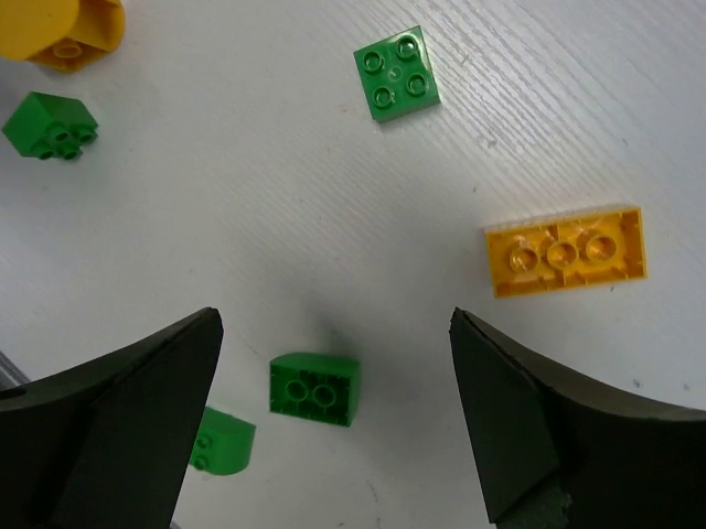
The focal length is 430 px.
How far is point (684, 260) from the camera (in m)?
0.198
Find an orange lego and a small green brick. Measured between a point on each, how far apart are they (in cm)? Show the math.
Orange lego: pixel (594, 247), depth ≈ 19.2 cm
Small green brick: pixel (47, 127), depth ≈ 22.9 cm
Difference across the image ≈ 28.0 cm
Depth difference = 22.9 - 19.2 = 3.7 cm
Distance = √(difference across the image² + depth difference²) = √(28.0² + 3.7²) = 28.2 cm
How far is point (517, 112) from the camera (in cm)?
20.1
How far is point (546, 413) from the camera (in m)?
0.078
